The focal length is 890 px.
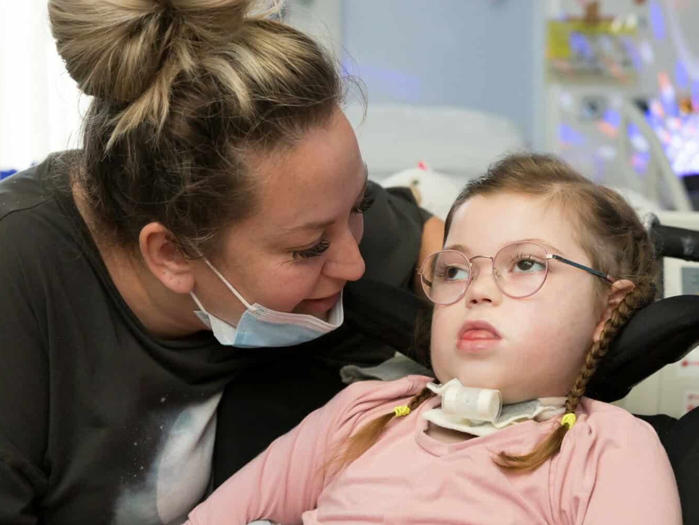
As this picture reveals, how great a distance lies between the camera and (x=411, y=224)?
1.46m

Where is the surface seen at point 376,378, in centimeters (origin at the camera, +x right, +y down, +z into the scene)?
(4, 17, 132)

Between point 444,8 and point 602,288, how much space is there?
2.53 m

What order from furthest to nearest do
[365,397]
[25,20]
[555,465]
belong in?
[25,20], [365,397], [555,465]

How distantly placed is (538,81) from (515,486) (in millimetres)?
2715

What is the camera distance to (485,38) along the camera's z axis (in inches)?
137

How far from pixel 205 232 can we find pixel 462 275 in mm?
333

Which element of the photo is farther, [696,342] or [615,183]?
[615,183]

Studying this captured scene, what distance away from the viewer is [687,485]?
3.08 ft

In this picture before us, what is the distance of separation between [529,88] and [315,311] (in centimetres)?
249

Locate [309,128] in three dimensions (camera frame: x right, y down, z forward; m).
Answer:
(-0.05, -0.17, 1.12)

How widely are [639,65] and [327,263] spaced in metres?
2.73

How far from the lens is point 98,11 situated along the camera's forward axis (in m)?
1.06

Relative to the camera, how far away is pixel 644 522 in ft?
2.89

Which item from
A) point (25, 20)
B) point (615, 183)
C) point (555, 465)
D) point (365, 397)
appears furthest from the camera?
point (615, 183)

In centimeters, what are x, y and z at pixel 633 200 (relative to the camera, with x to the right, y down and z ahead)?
(60, -13, 185)

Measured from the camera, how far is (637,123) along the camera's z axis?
7.12 ft

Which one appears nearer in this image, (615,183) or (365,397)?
(365,397)

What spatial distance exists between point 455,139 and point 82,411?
1971 millimetres

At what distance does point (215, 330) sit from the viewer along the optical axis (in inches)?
48.1

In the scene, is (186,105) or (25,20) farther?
(25,20)

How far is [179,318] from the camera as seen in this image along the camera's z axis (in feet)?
4.11

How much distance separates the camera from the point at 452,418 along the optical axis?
3.55 feet
